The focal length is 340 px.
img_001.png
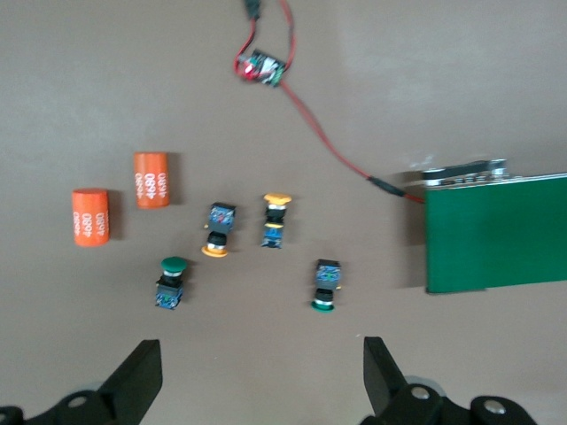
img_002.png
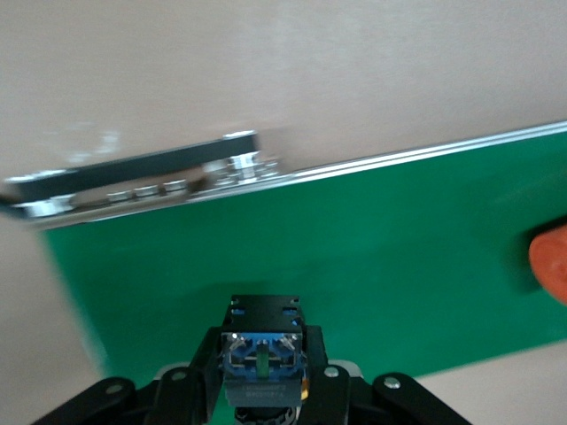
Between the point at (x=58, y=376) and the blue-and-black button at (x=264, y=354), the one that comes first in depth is the blue-and-black button at (x=264, y=354).
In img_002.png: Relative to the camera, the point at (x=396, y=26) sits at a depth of 22.8 cm.
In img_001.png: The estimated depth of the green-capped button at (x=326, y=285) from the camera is 52.8 cm.
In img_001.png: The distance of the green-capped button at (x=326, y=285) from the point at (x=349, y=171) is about 17.7 cm.
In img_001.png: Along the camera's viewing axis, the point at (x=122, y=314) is 58.0 cm out.
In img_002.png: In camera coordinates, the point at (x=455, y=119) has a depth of 25.3 cm.
